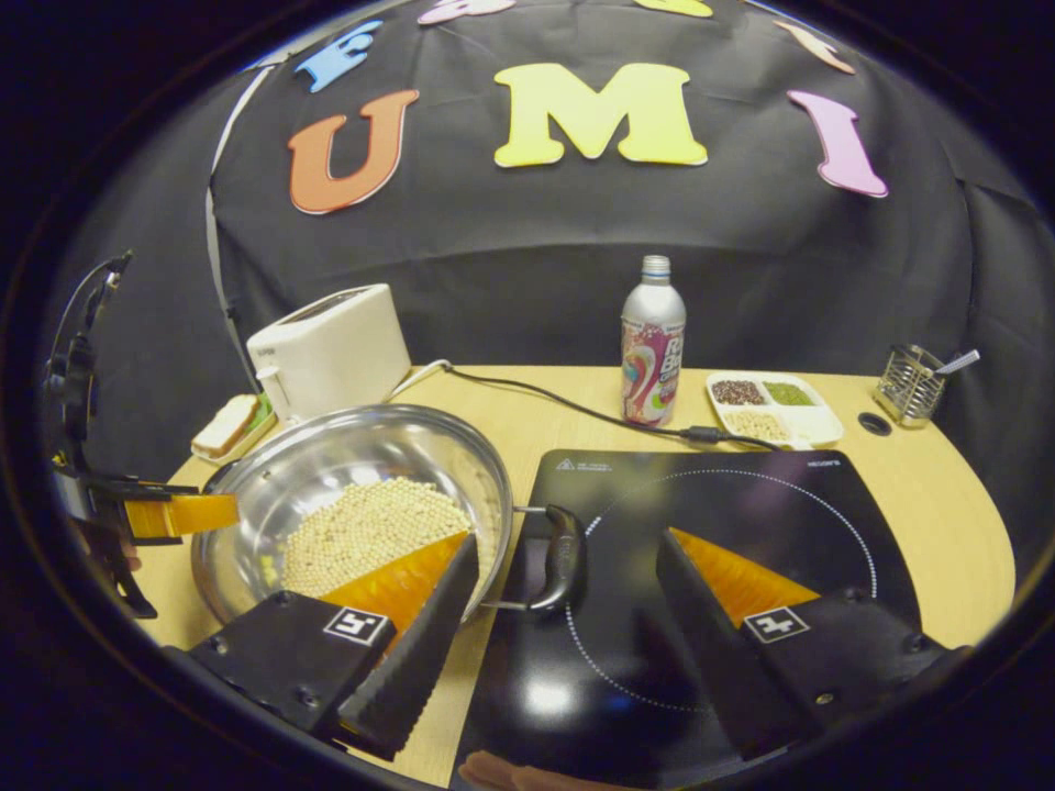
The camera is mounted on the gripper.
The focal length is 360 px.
To grasp the bottle, the gripper must open about 6.2 cm.
In the real scene, the bottle at pixel (655, 311) and the white toaster at pixel (328, 353) are separated by 36.1 cm, point to point.
Of the white toaster and the induction cooktop, the more remote from the camera is the white toaster.
